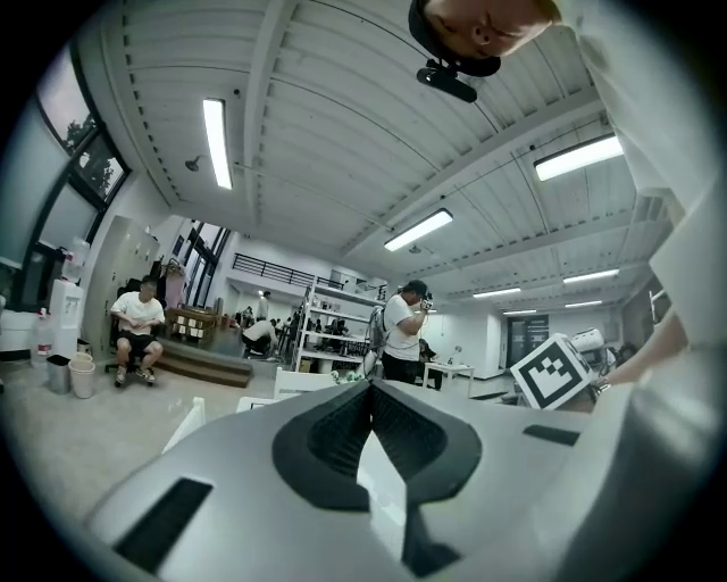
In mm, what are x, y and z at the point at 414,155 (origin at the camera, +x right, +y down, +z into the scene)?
(478, -1413, 1409)

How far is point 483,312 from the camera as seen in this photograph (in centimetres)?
472.2

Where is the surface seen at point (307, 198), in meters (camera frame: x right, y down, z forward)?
(-0.866, -1.422, 2.240)

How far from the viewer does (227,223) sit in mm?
2611

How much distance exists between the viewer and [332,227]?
2.952 meters

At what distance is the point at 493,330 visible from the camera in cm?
463.0

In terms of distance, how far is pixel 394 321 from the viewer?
151.1 cm

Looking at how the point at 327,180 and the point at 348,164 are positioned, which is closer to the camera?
the point at 348,164

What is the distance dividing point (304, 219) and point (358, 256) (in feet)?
5.032

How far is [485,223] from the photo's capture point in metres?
2.109

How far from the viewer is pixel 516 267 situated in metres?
2.987

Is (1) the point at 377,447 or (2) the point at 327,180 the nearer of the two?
(1) the point at 377,447

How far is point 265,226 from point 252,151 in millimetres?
1849

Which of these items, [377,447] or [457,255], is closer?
[377,447]

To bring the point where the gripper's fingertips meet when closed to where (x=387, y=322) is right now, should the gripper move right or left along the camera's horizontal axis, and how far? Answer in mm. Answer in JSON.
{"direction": "right", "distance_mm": 192}

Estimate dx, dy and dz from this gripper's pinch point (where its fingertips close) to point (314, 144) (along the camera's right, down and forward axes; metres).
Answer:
(-0.553, -1.623, 1.295)

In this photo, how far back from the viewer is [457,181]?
4.651 ft

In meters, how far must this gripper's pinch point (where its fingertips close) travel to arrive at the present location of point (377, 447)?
0.497

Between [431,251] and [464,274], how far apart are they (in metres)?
1.680

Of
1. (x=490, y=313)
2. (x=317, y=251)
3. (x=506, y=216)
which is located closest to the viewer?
(x=506, y=216)

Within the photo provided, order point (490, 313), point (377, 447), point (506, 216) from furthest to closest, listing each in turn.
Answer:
point (490, 313), point (506, 216), point (377, 447)

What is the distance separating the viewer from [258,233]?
2.927 metres

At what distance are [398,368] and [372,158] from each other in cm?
215.0

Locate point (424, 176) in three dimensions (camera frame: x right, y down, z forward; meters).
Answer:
(0.647, -1.332, 1.644)

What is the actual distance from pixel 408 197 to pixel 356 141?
2.974 ft

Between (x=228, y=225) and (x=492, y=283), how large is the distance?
20.609 feet

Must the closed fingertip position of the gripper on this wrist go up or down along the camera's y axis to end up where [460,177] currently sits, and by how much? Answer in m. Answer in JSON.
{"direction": "up", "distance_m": 1.212}
